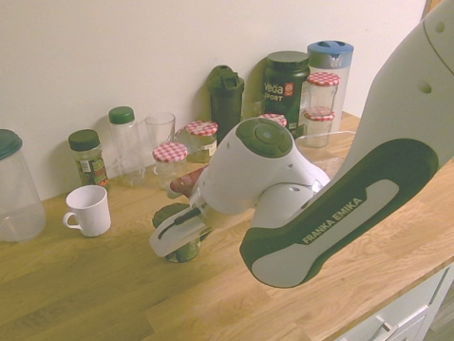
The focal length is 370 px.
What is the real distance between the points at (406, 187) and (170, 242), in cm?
33.0
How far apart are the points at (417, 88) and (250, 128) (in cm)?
19.0
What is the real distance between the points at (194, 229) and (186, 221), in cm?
1.8
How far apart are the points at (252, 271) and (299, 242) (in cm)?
7.8
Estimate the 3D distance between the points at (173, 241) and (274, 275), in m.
0.174
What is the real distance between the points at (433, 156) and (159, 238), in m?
0.377
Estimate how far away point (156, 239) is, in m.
0.579
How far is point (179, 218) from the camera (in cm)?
53.8
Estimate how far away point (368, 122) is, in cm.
33.2
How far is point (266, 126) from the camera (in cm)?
46.0
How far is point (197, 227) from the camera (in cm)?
56.9
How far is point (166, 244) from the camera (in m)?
0.564
